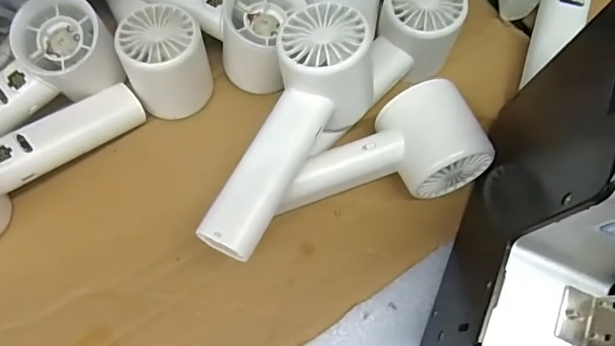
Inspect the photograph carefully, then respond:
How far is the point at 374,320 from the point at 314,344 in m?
0.04

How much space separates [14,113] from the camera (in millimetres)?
291

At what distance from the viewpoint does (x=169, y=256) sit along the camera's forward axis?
0.932 ft

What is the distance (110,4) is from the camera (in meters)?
0.34

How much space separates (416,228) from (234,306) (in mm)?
129

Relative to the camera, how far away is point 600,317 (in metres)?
0.20

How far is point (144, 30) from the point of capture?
29.4 centimetres

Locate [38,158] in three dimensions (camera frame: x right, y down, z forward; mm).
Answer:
(-172, -9, 278)

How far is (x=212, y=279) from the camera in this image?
10.81 inches

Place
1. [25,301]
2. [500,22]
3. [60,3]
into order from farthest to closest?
[500,22] → [60,3] → [25,301]

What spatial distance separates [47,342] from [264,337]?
0.423ft

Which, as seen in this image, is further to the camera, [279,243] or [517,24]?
[517,24]

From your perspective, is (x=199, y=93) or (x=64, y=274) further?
(x=199, y=93)

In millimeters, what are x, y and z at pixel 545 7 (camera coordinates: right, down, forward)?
(176, -122, 357)

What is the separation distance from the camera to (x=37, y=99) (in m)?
0.30

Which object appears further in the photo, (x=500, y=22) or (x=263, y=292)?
(x=500, y=22)

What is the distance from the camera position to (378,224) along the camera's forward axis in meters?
0.30

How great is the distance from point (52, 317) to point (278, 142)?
172mm

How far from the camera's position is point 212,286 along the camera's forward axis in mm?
272

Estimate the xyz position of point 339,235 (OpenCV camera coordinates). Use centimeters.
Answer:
(2.0, 4.2, 29.5)

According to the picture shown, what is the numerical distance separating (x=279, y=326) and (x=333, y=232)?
71mm

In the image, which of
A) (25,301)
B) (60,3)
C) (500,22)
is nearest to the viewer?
(25,301)

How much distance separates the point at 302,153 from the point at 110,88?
0.500 ft
